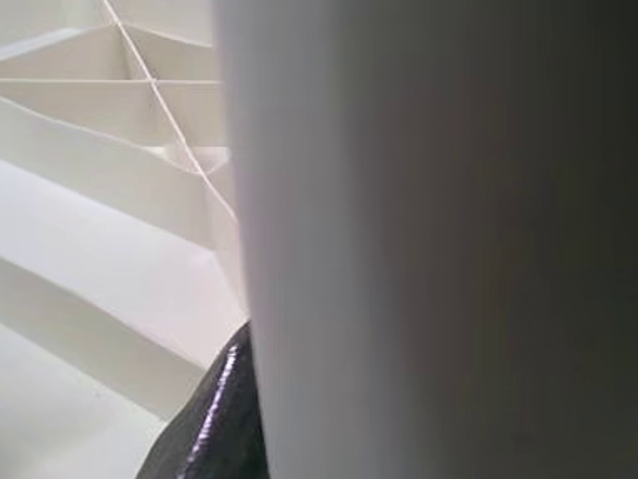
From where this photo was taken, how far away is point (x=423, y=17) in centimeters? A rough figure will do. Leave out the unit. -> 5
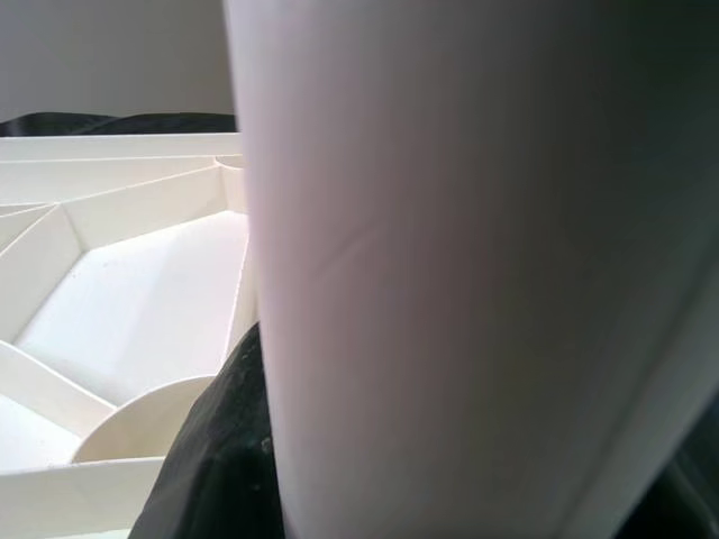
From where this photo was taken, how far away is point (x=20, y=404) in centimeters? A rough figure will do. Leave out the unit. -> 28
